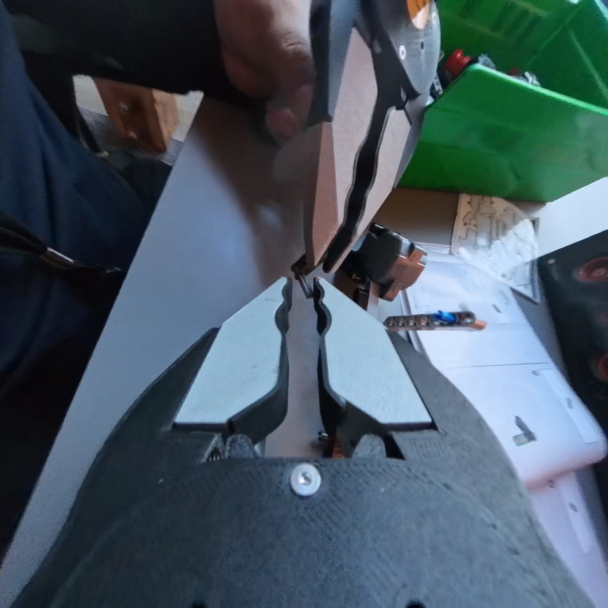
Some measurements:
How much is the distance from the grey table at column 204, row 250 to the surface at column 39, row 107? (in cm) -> 15.8cm.
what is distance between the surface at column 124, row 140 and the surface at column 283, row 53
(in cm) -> 116.6cm.
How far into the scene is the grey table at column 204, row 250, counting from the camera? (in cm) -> 16.9cm.
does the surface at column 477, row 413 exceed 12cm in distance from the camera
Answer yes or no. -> No.
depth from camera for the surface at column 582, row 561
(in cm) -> 18.4cm.
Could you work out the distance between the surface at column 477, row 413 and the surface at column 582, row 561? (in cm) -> 25.1cm.
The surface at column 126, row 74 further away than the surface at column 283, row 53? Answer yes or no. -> Yes.
